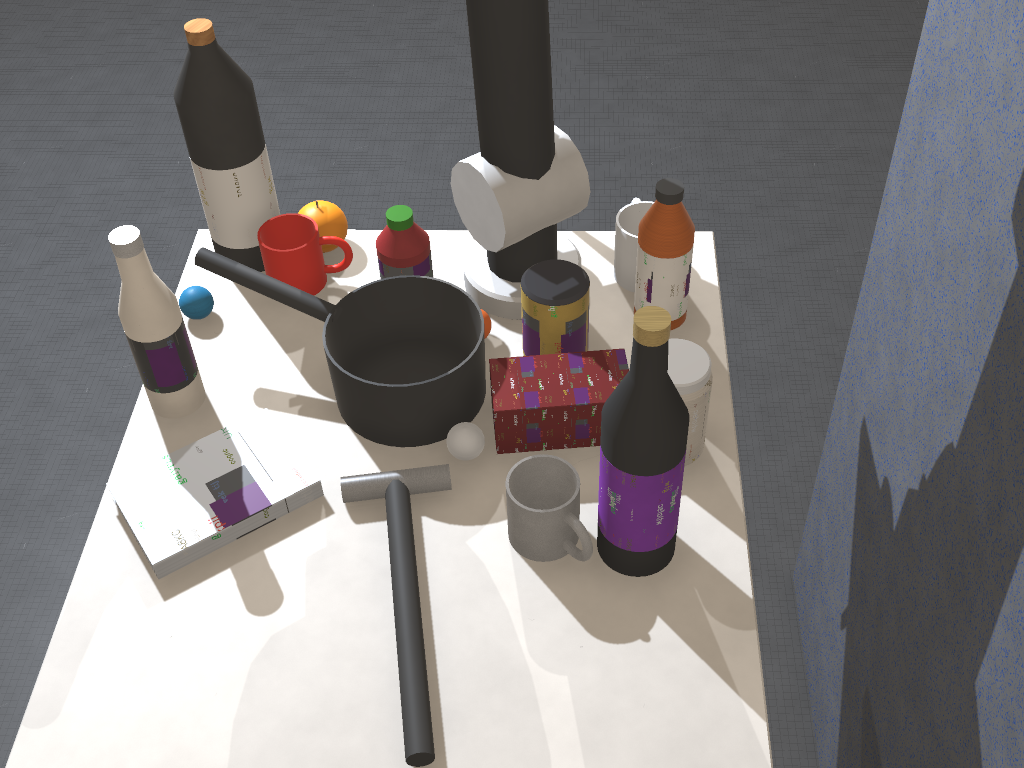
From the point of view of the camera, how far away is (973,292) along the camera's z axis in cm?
113.2

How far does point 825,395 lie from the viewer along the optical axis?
2.337 m

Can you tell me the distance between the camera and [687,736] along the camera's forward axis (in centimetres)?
103.7

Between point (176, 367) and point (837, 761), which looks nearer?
point (176, 367)

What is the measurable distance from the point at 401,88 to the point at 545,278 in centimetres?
198.9

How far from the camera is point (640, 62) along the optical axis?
10.476 feet

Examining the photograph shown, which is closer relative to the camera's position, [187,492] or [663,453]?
[663,453]

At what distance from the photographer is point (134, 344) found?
124.0 cm

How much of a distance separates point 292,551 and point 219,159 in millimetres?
465

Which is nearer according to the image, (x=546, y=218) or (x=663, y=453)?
(x=663, y=453)

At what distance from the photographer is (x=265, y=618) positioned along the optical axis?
1.132 m

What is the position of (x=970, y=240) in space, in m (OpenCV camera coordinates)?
(0.434, -0.136, 1.142)

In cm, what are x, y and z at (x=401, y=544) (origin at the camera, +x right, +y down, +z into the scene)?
(-10.6, 15.4, 115.6)

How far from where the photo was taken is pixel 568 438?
1.255m

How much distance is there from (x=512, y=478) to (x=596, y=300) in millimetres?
347

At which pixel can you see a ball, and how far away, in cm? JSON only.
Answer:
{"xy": [465, 441], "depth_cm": 123.3}

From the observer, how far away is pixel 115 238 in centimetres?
116.6

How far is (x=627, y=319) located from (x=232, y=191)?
48.0cm

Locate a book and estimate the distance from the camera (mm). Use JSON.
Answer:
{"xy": [214, 491], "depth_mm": 1212}
